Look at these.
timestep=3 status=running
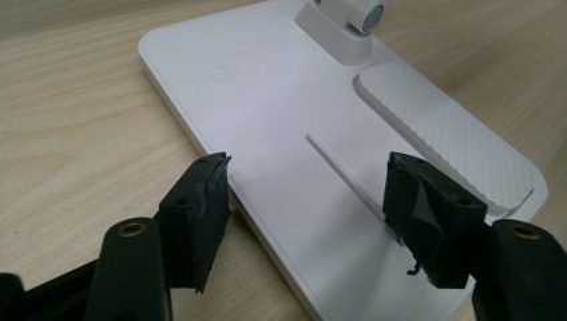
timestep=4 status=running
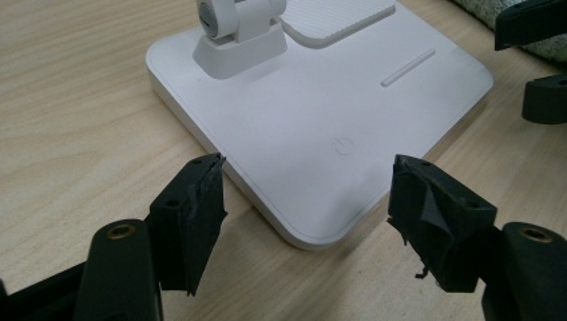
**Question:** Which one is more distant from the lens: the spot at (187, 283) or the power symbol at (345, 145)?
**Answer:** The power symbol at (345, 145).

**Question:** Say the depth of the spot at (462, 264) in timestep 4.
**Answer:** 0.062 m.

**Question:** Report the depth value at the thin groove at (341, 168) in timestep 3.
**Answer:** 0.110 m.

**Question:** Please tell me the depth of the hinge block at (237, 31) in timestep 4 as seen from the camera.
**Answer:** 0.126 m.

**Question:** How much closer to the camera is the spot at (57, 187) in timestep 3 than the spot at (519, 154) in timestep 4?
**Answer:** 0.054 m.

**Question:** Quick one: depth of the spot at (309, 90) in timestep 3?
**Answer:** 0.137 m.

